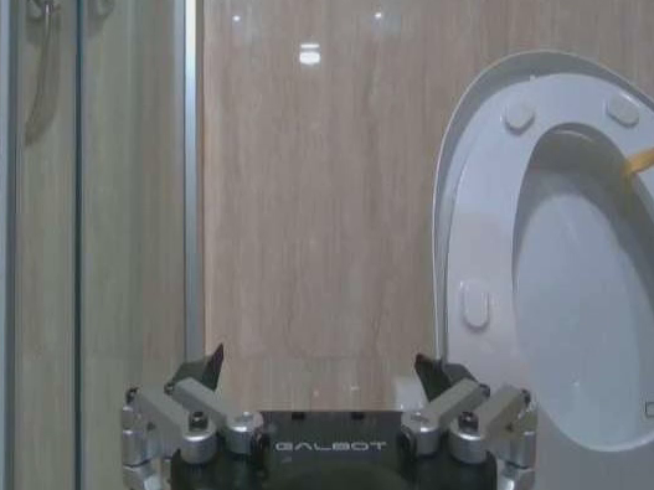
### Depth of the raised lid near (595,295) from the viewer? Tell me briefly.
The camera sees the raised lid near (595,295) at a depth of 21.8 in.

